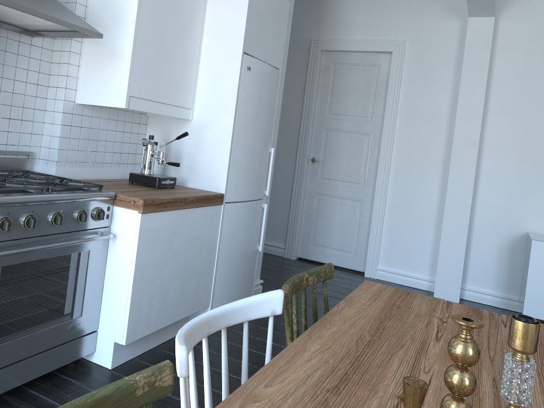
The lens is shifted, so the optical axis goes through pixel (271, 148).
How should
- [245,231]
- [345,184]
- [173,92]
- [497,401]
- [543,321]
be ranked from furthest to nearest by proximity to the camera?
[345,184] → [543,321] → [245,231] → [173,92] → [497,401]

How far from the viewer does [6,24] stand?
2.45 metres

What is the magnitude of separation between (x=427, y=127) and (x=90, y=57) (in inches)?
130

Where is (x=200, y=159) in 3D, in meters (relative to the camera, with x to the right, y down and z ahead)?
(-0.48, 0.07, 3.13)

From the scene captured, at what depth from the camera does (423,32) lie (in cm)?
475

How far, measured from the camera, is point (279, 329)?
10.4ft

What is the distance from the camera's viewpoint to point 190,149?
317 centimetres

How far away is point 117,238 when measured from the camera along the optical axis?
94.2 inches

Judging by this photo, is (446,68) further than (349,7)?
No

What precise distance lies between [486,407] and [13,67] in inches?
102

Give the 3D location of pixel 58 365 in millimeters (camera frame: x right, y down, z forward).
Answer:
(-1007, 1024, 2202)

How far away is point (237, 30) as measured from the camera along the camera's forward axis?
3.06 m

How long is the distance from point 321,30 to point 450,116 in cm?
169

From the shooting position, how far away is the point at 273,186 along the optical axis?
5377 millimetres

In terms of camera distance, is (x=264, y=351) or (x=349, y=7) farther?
(x=349, y=7)

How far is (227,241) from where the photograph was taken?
3.12 meters

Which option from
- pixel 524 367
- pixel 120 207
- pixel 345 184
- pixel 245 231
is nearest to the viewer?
pixel 524 367

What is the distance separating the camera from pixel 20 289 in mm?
1982

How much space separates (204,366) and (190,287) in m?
1.80

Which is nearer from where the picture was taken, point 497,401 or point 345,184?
point 497,401

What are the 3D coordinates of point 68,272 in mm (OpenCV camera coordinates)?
(-957, 587, 2203)

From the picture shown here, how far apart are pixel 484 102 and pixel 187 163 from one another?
2.94 m

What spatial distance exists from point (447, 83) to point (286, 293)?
12.8 ft
